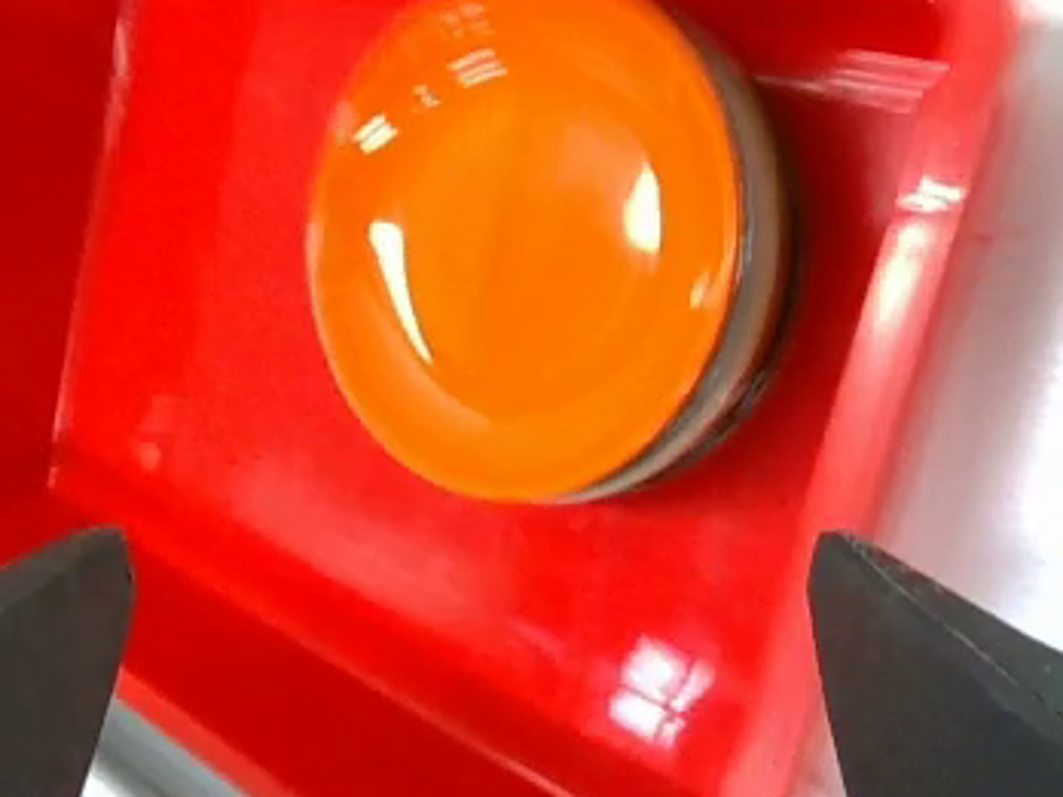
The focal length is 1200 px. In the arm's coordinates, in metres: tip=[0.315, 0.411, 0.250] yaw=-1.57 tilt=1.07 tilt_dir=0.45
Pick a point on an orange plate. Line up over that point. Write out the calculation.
Orange plate: at (526, 196)
Where the gripper would land: (1022, 507)
Offset right in the image ~ -0.121 m
Offset up in the image ~ 0.091 m
Image right, in the arm's axes = (cos(yaw), sin(yaw)) = (cos(-1.57), sin(-1.57)) = (0.001, -1.000)
Image up, in the arm's axes = (-sin(yaw), cos(yaw)) = (1.000, 0.001)
Move = offset right * image right + offset up * image up = -0.121 * (0.001, -1.000) + 0.091 * (1.000, 0.001) = (0.091, 0.121) m
Goal = tip + move = (0.315, 0.411) + (0.091, 0.121) = (0.406, 0.532) m
Distance to move = sqrt(0.091**2 + 0.121**2) = 0.151 m
Lined up to begin with (within 0.02 m)? 0.151 >= 0.02, so no
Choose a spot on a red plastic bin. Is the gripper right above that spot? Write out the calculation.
Red plastic bin: at (539, 716)
Where the gripper would land: (1022, 507)
Offset right in the image ~ -0.161 m
Offset up in the image ~ -0.076 m
Image right, in the arm's axes = (cos(yaw), sin(yaw)) = (cos(-1.57), sin(-1.57)) = (0.001, -1.000)
Image up, in the arm's axes = (-sin(yaw), cos(yaw)) = (1.000, 0.001)
Move = offset right * image right + offset up * image up = -0.161 * (0.001, -1.000) + (-0.076) * (1.000, 0.001) = (-0.076, 0.161) m
Goal = tip + move = (0.315, 0.411) + (-0.076, 0.161) = (0.239, 0.572) m
Distance to move = sqrt((-0.076)**2 + 0.161**2) = 0.178 m
Lined up (within 0.02 m)? 0.178 >= 0.02, so no
